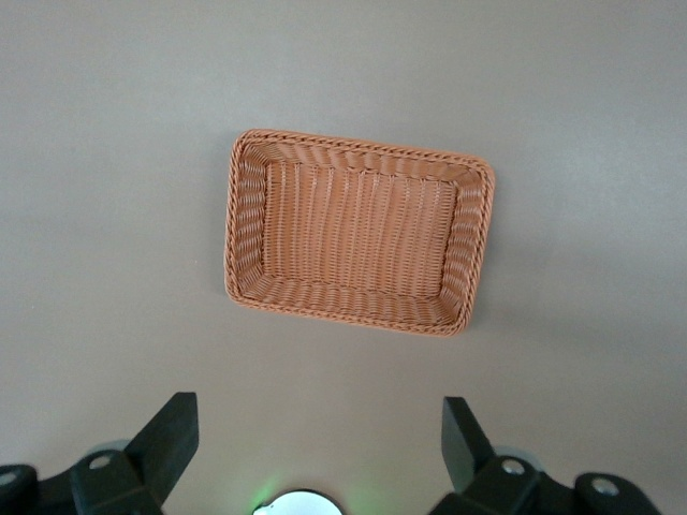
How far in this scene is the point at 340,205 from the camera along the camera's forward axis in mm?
606

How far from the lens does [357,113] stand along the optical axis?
0.580 metres

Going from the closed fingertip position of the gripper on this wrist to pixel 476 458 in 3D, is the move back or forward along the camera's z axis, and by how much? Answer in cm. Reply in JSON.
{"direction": "back", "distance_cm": 5.1}

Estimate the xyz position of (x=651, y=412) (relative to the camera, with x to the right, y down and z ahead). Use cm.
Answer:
(46.6, 23.0, 63.1)

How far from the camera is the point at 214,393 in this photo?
0.690 m

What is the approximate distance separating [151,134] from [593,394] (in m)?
0.773

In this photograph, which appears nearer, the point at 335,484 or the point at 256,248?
the point at 256,248

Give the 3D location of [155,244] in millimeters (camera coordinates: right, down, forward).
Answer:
(-298, -28, 645)

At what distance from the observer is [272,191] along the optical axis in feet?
2.001

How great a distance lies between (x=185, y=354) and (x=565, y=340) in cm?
59.7

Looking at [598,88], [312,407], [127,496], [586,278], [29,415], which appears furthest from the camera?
[29,415]

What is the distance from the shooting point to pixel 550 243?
1.947ft

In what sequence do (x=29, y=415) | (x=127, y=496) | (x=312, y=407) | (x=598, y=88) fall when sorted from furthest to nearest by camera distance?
(x=29, y=415)
(x=312, y=407)
(x=598, y=88)
(x=127, y=496)

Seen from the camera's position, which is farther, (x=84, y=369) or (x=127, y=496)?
(x=84, y=369)

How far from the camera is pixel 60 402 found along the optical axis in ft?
2.359

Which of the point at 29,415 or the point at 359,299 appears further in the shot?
the point at 29,415

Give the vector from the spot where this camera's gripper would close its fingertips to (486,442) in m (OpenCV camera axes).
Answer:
(0.050, -0.011, -0.046)

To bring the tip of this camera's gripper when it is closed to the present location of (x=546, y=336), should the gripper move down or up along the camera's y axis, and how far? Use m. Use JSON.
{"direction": "down", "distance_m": 0.049}

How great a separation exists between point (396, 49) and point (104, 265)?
549mm

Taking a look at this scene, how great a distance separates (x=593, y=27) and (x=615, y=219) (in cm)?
25.5

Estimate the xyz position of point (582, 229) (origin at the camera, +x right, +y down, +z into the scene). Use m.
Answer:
(0.334, -0.047, 0.586)

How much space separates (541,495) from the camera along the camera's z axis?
0.099m

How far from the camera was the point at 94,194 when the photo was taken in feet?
2.088

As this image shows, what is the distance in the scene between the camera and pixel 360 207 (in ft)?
1.983

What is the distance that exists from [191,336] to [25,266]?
11.60 inches

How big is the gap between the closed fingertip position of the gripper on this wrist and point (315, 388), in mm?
529

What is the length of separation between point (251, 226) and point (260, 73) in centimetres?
21.5
